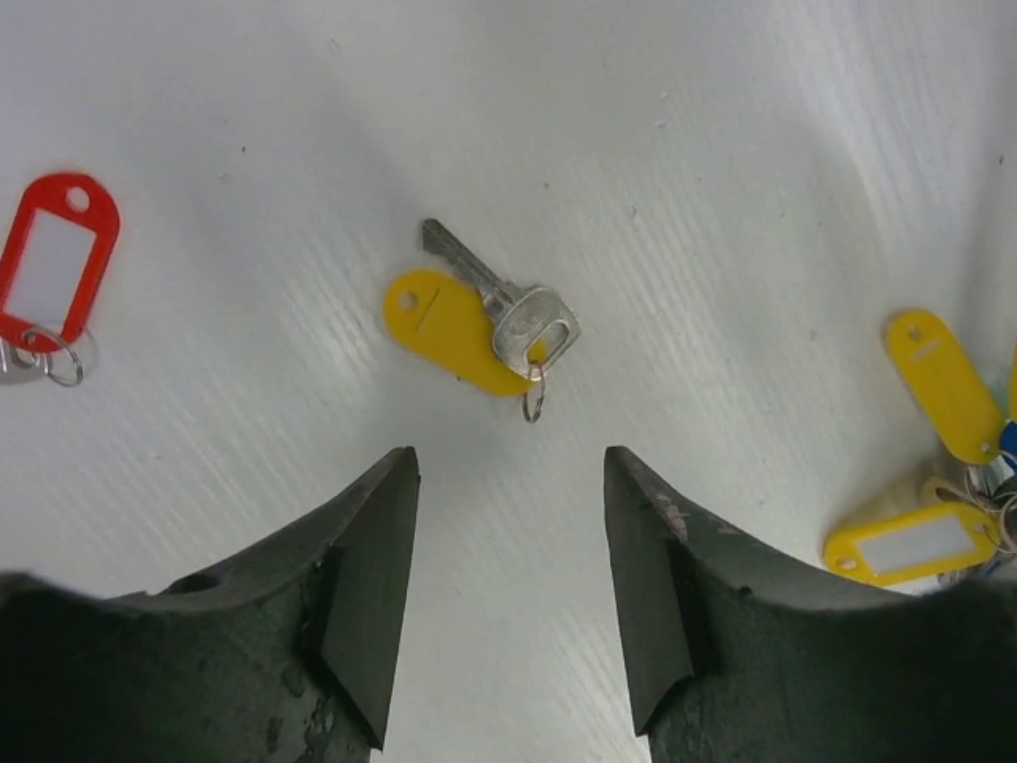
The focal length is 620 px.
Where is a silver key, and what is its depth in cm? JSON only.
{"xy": [531, 313], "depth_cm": 17.3}
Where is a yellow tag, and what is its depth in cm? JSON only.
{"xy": [930, 358], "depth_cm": 18.3}
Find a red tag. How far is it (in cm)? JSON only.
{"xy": [65, 229], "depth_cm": 15.7}
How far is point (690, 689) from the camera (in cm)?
7.6
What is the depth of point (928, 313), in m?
0.18
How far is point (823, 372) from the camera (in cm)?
18.7
